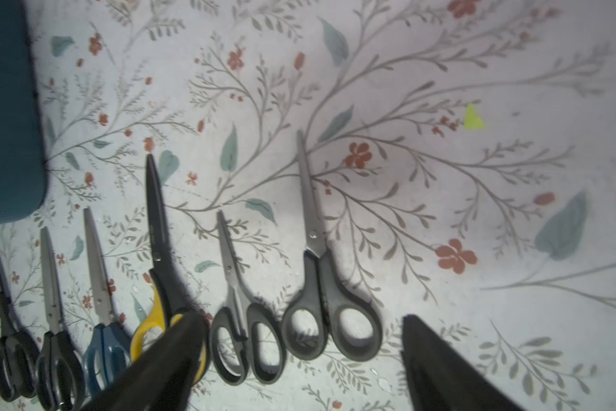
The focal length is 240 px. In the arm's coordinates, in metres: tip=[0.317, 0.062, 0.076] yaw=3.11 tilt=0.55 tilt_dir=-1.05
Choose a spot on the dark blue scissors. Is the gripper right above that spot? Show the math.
Dark blue scissors: at (108, 350)
Spot straight below the gripper: (329, 279)
Error right in the image ≈ -0.197 m
Error up in the image ≈ -0.078 m
Image right, in the arm's axes = (cos(yaw), sin(yaw)) = (cos(3.11), sin(3.11)) = (-1.000, 0.032)
Image up, in the arm's axes = (-sin(yaw), cos(yaw)) = (-0.032, -1.000)
Move = error right × image right + error up × image up = -0.197 × (-1.000, 0.032) + (-0.078) × (-0.032, -1.000) = (0.199, 0.072) m
New position = tip + move = (0.317, 0.062) + (0.199, 0.072) = (0.516, 0.134) m
Length of the move = √(0.199² + 0.072²) = 0.212 m
Lined up (within 0.02 m)? 0.212 ≥ 0.02, so no
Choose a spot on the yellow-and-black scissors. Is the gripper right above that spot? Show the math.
Yellow-and-black scissors: at (171, 305)
Spot straight below the gripper: (329, 279)
Error right in the image ≈ -0.125 m
Error up in the image ≈ -0.032 m
Image right, in the arm's axes = (cos(yaw), sin(yaw)) = (cos(3.11), sin(3.11)) = (-1.000, 0.032)
Image up, in the arm's axes = (-sin(yaw), cos(yaw)) = (-0.032, -1.000)
Move = error right × image right + error up × image up = -0.125 × (-1.000, 0.032) + (-0.032) × (-0.032, -1.000) = (0.126, 0.028) m
New position = tip + move = (0.317, 0.062) + (0.126, 0.028) = (0.443, 0.090) m
Length of the move = √(0.126² + 0.028²) = 0.129 m
Lined up (within 0.02 m)? 0.129 ≥ 0.02, so no
